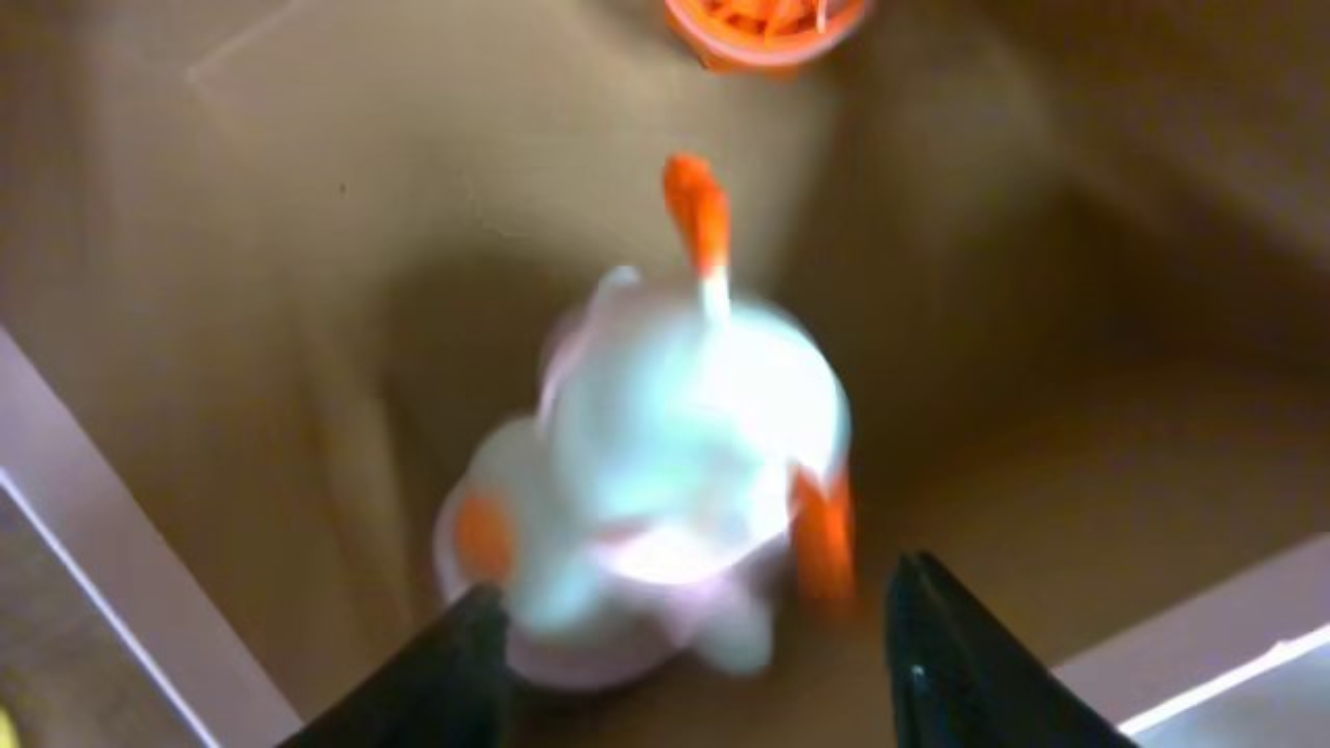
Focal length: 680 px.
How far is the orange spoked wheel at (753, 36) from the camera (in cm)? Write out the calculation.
Physical size: about 3.8 cm
Edge pixels: (682, 36), (846, 36)
Size in the image = 846 - 682 = 164 px
Distance from the camera = focal length * physical size / size in the image = 680 * 3.8 / 164 = 15.8 cm
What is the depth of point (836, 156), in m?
0.174
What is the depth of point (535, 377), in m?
0.183
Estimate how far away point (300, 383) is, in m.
0.172
